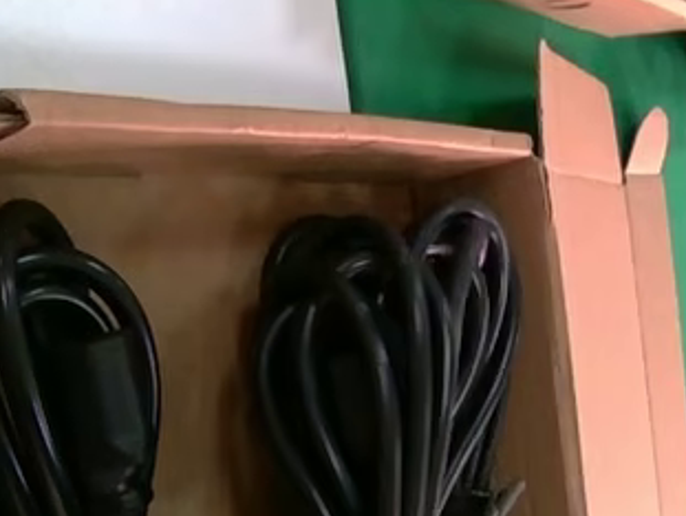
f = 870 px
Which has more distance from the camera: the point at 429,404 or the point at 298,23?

The point at 298,23.

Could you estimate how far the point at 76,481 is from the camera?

179 mm.

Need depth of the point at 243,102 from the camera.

262 mm.

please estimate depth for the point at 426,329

209 mm.

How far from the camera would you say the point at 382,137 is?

224 mm.

